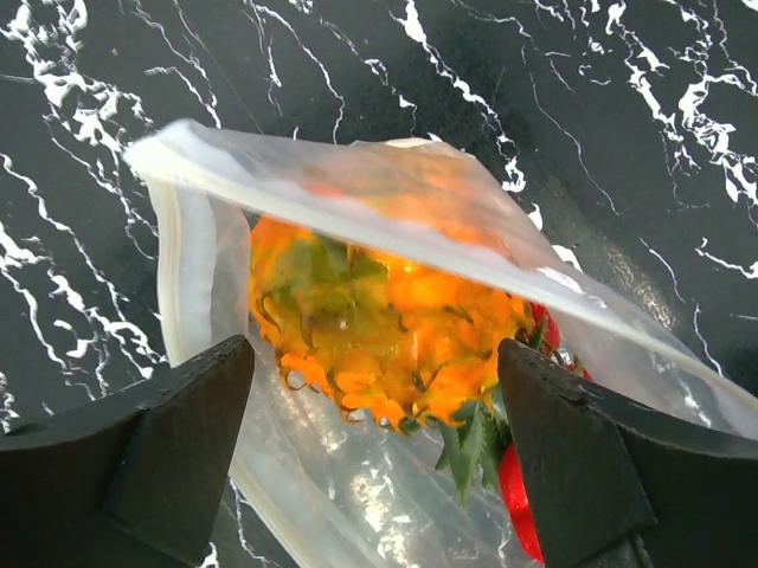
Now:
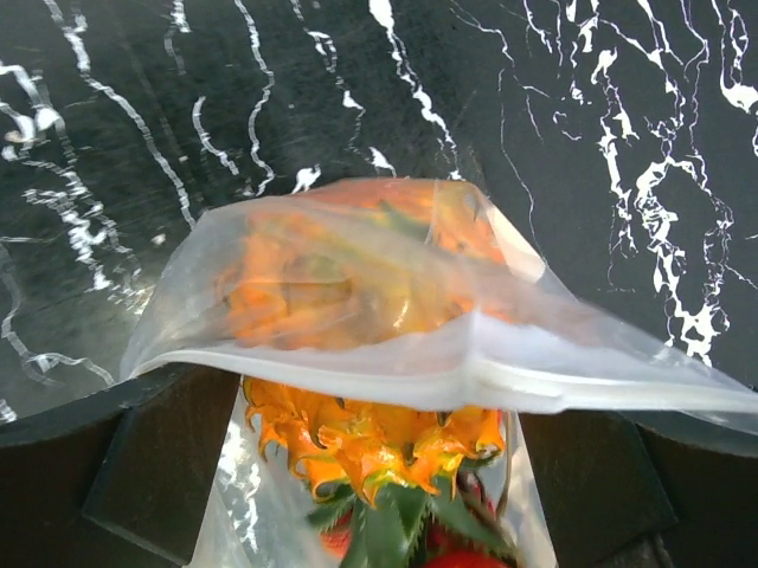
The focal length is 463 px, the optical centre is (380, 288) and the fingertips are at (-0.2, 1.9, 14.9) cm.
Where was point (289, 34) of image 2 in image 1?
[350, 67]
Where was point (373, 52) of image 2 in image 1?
[415, 62]
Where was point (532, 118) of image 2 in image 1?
[560, 77]
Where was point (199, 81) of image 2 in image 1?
[293, 115]
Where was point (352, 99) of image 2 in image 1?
[406, 101]
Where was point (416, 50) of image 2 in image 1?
[448, 51]
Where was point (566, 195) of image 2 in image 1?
[610, 132]
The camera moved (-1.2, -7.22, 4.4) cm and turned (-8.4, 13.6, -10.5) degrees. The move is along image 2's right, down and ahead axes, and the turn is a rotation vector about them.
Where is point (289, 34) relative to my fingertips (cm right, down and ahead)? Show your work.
In image 1: (350, 67)
Lens distortion: small
Corrected for the turn = (350, 67) rotated by (8.4, -13.6, 10.5) degrees = (282, -46)
Parallax in y = -46 - 34 = -80 px
Pixels from centre = -46 - 288 = -334 px
Depth = (focal length * move down - pixels from centre * move ahead) / parallax = (463 * (-7.22) - (-334) * 4.4) / (-80) = (-3342.86 - (-1469.6)) / (-80) = -1873.26 / (-80) = 23.4 cm
Right of the camera ~ -4.7 cm
Down from the camera ~ -13.0 cm
Offset = (right, down, depth) - fingertips = (-4.7, -13.0, 23.4) - (-0.2, 1.9, 14.9) = (-4.5, -14.9, 8.5) cm
Would the fingertips close on that exact spot? no
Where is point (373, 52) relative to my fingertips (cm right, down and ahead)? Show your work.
In image 1: (415, 62)
Lens distortion: small
Corrected for the turn = (415, 62) rotated by (8.4, -13.6, 10.5) degrees = (354, -28)
Parallax in y = -28 - 52 = -80 px
Pixels from centre = -28 - 288 = -316 px
Depth = (focal length * move down - pixels from centre * move ahead) / parallax = (463 * (-7.22) - (-316) * 4.4) / (-80) = (-3342.86 - (-1390.4)) / (-80) = -1952.46 / (-80) = 24.4 cm
Right of the camera = (x - centre x) * depth / focal length = (373 - 380) * 24.4 / 463 = -0.4 cm
Down from the camera = (y - centre y) * depth / focal length = (52 - 288) * 24.4 / 463 = -12.4 cm
Offset = (right, down, depth) - fingertips = (-0.4, -12.4, 24.4) - (-0.2, 1.9, 14.9) = (-0.2, -14.3, 9.5) cm
Would the fingertips close on that exact spot? no
